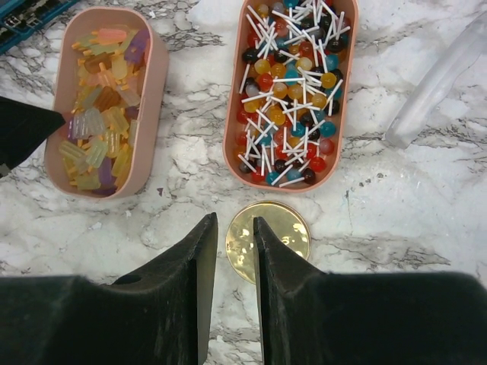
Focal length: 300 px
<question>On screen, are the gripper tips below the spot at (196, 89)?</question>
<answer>Yes.</answer>
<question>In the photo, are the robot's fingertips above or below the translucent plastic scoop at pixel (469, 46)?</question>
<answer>Below.</answer>
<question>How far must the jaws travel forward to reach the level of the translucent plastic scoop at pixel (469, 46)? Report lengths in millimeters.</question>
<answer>Approximately 164mm.</answer>
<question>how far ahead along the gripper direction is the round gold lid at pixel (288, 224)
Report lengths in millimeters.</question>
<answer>Approximately 75mm.</answer>
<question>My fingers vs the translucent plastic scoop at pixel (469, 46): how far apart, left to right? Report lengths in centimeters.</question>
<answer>Right 19.2cm.</answer>
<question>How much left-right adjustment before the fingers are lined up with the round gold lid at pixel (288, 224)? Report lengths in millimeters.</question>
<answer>Right 47mm.</answer>
